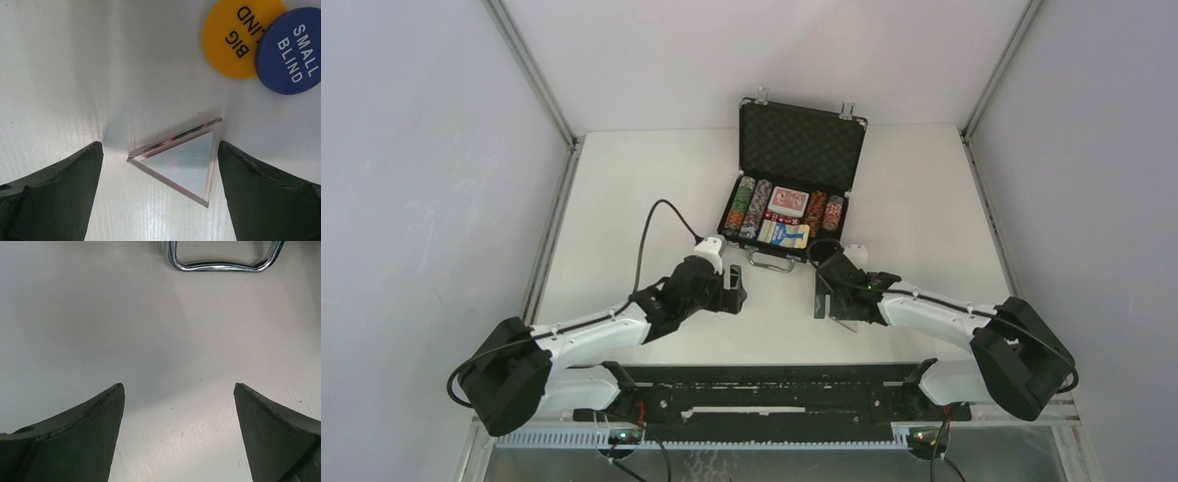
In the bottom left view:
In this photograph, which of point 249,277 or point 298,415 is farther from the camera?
point 249,277

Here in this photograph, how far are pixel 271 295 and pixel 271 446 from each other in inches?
7.34

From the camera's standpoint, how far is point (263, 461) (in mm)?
94

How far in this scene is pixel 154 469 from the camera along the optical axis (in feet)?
0.647

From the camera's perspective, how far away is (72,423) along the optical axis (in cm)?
8.4

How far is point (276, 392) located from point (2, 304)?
10.35 inches

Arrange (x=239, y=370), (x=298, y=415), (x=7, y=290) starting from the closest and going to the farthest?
(x=298, y=415), (x=7, y=290), (x=239, y=370)

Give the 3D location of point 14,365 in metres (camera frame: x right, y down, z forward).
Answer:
(-0.115, 0.003, 0.182)

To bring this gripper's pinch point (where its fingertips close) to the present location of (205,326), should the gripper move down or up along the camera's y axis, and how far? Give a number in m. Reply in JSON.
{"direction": "up", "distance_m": 0.052}

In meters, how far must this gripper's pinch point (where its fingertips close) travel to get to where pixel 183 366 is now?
0.057

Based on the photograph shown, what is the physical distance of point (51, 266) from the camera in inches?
7.36

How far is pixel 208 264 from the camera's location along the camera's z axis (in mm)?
204

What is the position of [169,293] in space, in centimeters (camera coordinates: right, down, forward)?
(0.9, -6.4, 20.2)

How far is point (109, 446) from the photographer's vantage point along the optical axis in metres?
0.121

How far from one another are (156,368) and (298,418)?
13.3cm

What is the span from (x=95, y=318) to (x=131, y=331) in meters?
0.032

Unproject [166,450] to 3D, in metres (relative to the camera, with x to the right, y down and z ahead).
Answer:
(0.005, 0.082, 0.199)

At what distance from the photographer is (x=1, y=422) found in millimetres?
179

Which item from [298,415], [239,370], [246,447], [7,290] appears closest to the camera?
[298,415]

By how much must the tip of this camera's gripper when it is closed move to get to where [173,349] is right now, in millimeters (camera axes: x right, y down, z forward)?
(-1, -29, 53)

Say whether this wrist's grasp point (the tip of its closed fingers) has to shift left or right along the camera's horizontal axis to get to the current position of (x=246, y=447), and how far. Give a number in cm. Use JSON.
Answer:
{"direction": "right", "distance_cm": 3.7}

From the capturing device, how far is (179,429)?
0.662 feet

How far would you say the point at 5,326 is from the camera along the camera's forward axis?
181 mm

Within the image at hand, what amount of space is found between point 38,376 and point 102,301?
81mm

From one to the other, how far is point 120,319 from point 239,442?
0.543 ft

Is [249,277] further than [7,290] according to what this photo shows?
Yes

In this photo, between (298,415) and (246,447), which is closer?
(298,415)
